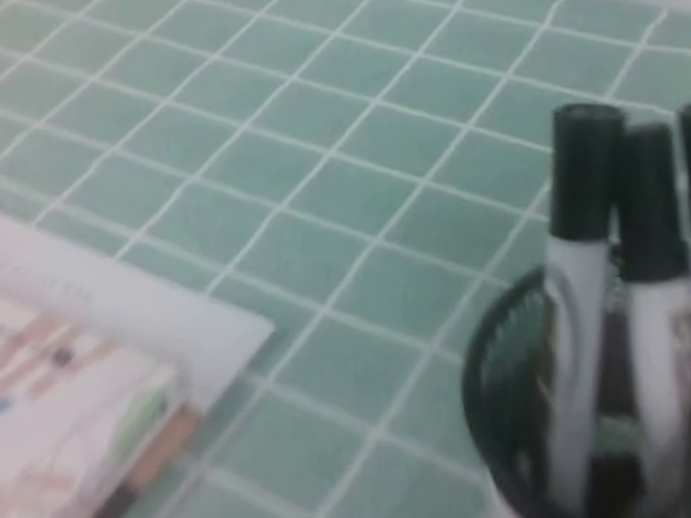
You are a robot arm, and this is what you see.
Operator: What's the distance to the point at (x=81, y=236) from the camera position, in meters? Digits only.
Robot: 0.452
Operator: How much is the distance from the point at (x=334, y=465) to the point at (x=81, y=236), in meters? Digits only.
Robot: 0.168
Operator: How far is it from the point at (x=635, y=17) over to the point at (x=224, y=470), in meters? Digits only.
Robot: 0.307
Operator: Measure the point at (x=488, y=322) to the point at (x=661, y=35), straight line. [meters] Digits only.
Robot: 0.286
